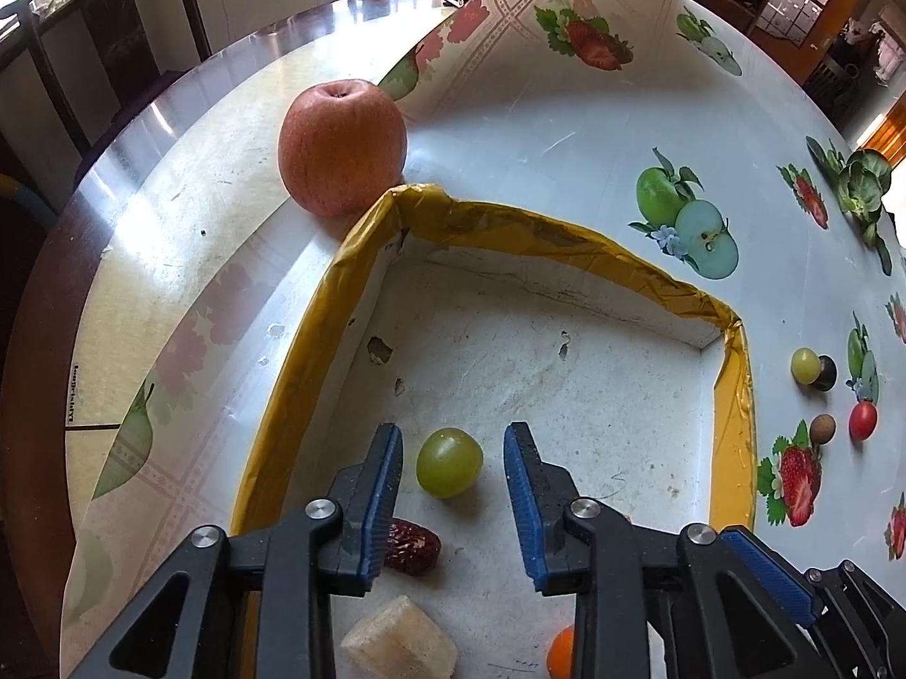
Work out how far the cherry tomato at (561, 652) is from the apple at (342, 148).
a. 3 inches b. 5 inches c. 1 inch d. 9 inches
d
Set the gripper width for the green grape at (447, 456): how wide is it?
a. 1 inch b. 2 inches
a
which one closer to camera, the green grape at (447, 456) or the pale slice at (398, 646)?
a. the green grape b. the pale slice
b
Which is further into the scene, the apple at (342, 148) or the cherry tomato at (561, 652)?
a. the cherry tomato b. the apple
b
